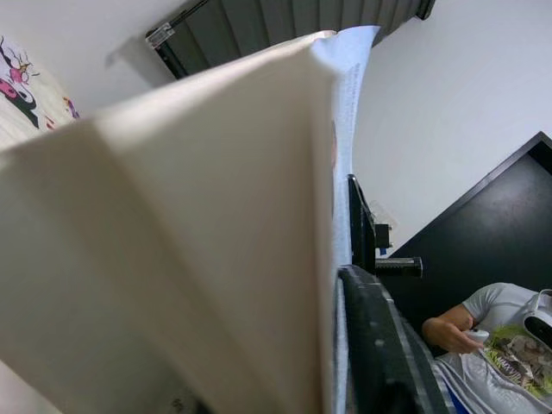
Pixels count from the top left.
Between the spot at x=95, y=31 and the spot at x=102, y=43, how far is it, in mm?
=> roughly 34 millimetres
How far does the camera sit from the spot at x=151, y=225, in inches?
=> roughly 4.4 inches
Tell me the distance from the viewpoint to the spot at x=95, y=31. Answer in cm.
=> roughly 88.6 centimetres
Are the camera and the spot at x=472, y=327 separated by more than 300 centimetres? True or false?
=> false
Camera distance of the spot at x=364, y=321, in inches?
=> roughly 2.9 inches
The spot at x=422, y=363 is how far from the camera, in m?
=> roughly 0.068 metres
